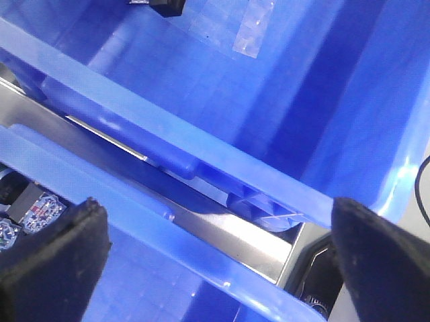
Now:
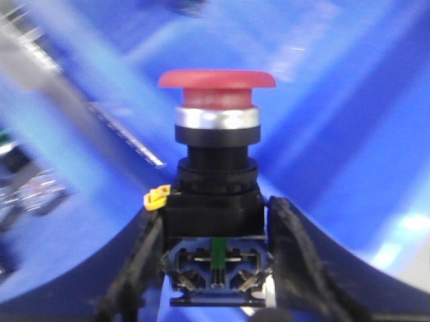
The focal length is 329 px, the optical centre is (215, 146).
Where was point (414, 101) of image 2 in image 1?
[378, 55]
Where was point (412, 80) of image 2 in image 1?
[370, 33]
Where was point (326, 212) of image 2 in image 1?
[318, 176]
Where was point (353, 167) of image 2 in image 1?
[332, 127]
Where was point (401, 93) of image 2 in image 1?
[363, 48]
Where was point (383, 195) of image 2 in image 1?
[370, 152]
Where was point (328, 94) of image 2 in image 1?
[297, 62]
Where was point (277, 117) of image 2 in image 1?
[254, 93]
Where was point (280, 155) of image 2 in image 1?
[264, 130]
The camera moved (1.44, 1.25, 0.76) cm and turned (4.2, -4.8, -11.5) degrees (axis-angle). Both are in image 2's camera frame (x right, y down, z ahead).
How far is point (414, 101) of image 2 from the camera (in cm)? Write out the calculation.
In image 1: (378, 55)
Lens distortion: small
Without the rotation = (378, 55) rotated by (-4.2, 4.8, 11.5) degrees = (424, 115)
Shift in y = 115 - 101 = 14 px
Pixels from centre = 115 - 146 = -31 px
Depth = (focal length * move down - pixels from centre * move ahead) / shift = (329 * 1.25 - (-31) * 0.76) / 14 = (411.25 - (-23.56)) / 14 = 434.81 / 14 = 31.1 cm
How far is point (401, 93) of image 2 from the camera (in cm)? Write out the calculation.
In image 1: (363, 48)
Lens distortion: small
Without the rotation = (363, 48) rotated by (-4.2, 4.8, 11.5) degrees = (410, 105)
Shift in y = 105 - 93 = 12 px
Pixels from centre = 105 - 146 = -41 px
Depth = (focal length * move down - pixels from centre * move ahead) / shift = (329 * 1.25 - (-41) * 0.76) / 12 = (411.25 - (-31.16)) / 12 = 442.41 / 12 = 36.9 cm
